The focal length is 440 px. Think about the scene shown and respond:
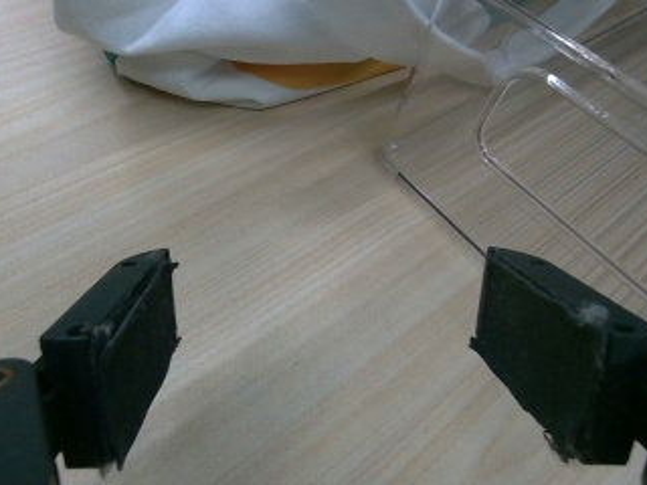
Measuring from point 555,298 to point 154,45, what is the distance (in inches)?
5.88

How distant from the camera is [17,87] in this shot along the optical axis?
177mm

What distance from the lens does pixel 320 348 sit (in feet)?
0.45

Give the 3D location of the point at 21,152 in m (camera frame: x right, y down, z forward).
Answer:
(-0.116, -0.035, 0.158)

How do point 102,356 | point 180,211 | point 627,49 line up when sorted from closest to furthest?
point 102,356
point 180,211
point 627,49

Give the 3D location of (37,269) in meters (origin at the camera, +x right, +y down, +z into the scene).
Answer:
(-0.092, 0.009, 0.134)

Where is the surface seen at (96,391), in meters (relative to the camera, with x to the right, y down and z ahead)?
(-0.034, 0.022, 0.063)

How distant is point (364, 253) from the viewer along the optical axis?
161 mm

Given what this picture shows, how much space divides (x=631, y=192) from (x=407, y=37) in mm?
128

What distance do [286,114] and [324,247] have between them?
0.239ft

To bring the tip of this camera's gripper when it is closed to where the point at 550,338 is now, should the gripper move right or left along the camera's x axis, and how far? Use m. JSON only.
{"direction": "right", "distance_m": 0.031}

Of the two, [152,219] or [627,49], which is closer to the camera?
[152,219]

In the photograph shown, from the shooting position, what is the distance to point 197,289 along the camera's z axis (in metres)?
0.14

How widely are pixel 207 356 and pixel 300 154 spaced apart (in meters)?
0.09

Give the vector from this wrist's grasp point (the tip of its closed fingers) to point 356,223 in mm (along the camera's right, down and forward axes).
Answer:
(10, -14, 55)

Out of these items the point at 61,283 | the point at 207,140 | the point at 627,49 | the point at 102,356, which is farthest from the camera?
the point at 627,49

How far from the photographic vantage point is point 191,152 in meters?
0.17

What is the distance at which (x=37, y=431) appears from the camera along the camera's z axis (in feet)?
0.16

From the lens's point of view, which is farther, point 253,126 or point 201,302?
point 253,126

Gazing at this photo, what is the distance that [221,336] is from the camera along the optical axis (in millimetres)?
133

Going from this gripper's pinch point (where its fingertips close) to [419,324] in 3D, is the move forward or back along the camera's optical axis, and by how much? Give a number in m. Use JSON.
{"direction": "forward", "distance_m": 0.036}

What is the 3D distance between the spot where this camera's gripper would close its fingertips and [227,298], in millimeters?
45

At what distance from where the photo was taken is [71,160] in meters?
0.16

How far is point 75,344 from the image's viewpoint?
0.06 meters

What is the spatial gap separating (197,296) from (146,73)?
3.83 inches

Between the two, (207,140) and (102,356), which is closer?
(102,356)

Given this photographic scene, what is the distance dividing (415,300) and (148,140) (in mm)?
121
